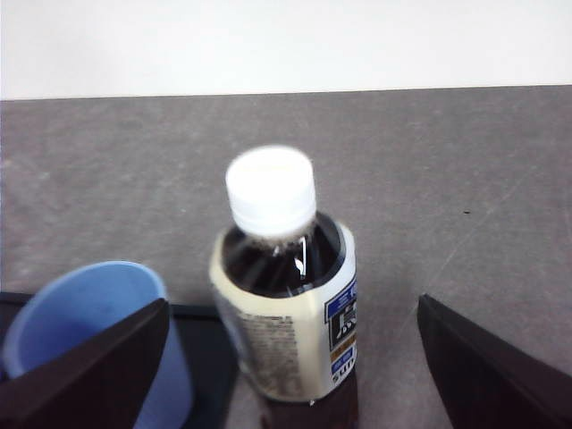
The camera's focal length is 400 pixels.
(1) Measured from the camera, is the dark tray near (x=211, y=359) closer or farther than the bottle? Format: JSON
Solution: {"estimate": "farther"}
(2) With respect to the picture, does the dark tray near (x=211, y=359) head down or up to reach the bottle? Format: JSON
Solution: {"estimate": "up"}
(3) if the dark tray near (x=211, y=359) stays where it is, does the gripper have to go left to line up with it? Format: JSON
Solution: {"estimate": true}
